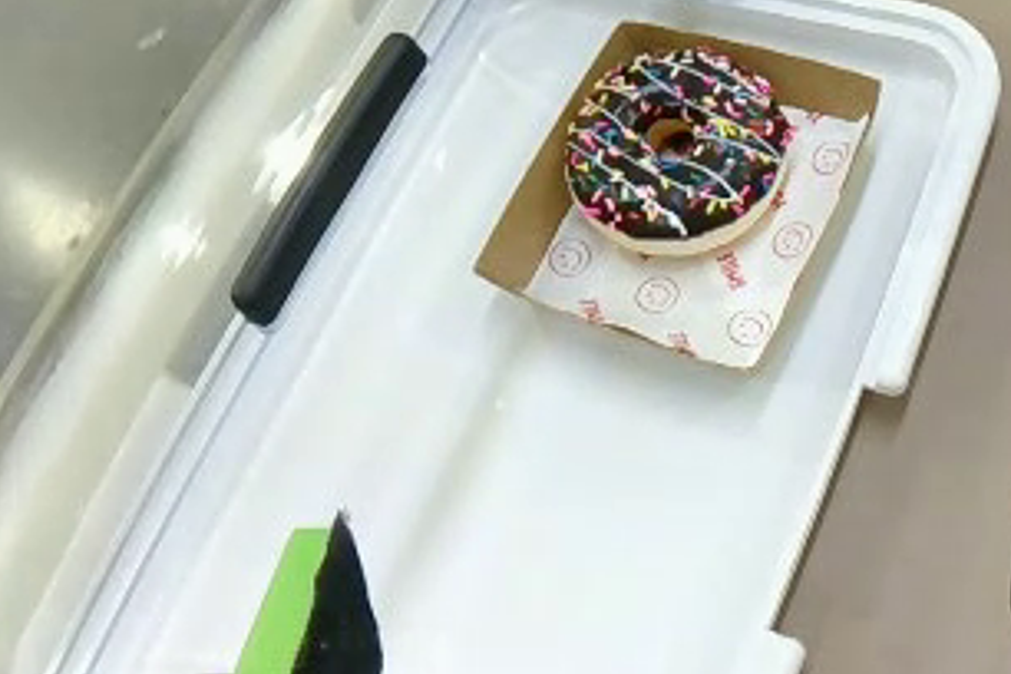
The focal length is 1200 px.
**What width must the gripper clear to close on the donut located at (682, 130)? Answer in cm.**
My estimate is 9.1 centimetres.

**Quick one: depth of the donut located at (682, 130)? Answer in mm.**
Estimated at 499 millimetres.

